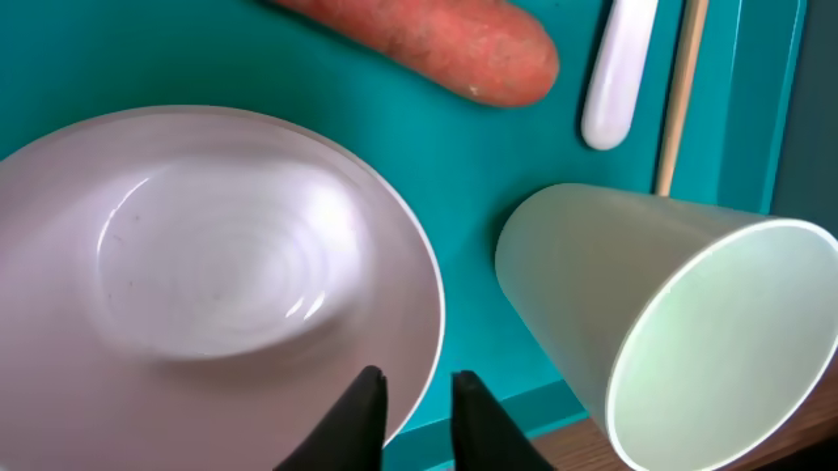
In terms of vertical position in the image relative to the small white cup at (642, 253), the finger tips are further down.
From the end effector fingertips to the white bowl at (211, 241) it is 88 mm.
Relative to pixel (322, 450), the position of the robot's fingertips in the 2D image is higher.
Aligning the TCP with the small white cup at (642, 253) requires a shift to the right.
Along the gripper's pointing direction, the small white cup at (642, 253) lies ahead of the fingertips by 23 mm.
